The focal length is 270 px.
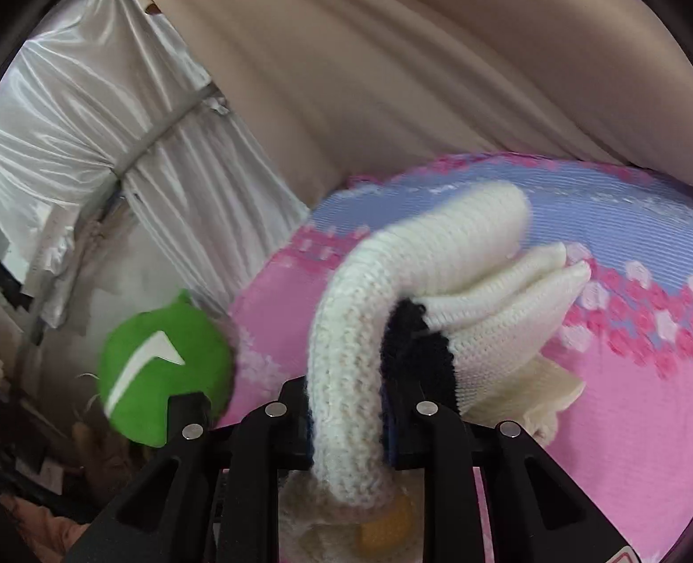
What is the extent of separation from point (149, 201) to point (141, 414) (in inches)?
17.63

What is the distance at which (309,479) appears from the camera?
0.228 ft

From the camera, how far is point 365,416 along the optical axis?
0.257 feet

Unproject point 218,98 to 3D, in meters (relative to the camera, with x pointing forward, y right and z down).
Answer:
(0.487, -0.306, -0.441)

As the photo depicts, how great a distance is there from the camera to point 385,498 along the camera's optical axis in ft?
0.225

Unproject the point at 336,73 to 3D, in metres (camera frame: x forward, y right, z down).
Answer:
(0.402, -0.019, -0.394)

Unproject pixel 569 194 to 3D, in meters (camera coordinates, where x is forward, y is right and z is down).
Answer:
(0.286, 0.330, -0.131)

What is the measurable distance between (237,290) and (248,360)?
23.9 centimetres

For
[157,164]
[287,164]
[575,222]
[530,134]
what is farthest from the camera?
[287,164]

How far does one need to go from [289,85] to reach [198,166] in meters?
0.276

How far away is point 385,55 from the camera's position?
0.342m

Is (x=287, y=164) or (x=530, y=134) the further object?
(x=287, y=164)

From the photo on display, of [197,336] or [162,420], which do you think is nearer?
[162,420]

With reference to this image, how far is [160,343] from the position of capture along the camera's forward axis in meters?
0.432

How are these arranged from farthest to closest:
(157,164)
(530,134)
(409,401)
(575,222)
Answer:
(157,164) > (530,134) > (575,222) > (409,401)

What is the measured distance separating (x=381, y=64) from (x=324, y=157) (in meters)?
0.303

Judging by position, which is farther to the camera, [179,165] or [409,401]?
[179,165]

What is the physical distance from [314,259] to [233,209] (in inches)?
10.01

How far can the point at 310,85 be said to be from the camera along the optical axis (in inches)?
17.56

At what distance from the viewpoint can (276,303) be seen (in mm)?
536

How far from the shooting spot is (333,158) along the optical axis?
638mm

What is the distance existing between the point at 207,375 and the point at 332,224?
40.7 cm

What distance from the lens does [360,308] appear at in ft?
0.314
